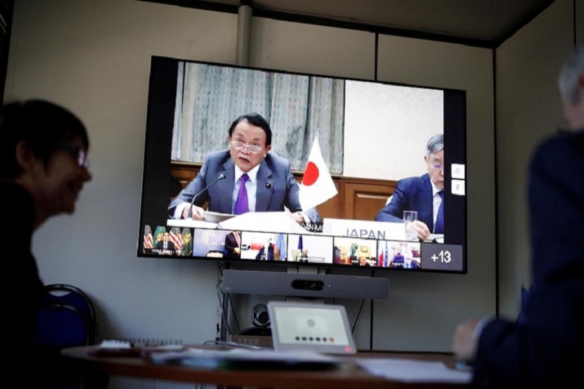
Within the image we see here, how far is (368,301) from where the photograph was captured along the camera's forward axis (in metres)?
3.76

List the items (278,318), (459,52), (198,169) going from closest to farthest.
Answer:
1. (278,318)
2. (198,169)
3. (459,52)

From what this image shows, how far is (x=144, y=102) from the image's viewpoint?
3.73 m

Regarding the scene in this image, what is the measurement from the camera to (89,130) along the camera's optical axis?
141 inches

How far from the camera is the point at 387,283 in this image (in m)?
3.37

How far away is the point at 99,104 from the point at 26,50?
1.68 feet

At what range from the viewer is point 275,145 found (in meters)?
3.51

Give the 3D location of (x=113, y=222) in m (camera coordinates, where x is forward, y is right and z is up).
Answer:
(3.58, -1.02, -0.16)

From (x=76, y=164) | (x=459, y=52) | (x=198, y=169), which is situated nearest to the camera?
(x=76, y=164)

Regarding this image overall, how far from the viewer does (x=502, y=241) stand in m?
3.98

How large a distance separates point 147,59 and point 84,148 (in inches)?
103

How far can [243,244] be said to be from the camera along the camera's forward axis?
334 cm

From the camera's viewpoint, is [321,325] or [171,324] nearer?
[321,325]

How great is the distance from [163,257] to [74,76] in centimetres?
125

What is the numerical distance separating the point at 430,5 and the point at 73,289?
8.75 ft

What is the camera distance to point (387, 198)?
359cm

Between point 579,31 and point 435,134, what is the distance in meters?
0.94

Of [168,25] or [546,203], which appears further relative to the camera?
[168,25]

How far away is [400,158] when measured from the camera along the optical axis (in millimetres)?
3656

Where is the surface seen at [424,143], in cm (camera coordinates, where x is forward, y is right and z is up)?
(369, 78, 30)

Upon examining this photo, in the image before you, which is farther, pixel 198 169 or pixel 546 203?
pixel 198 169

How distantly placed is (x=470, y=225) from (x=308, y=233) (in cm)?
120

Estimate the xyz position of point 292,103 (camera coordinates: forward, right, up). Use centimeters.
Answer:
(357, 0, 52)
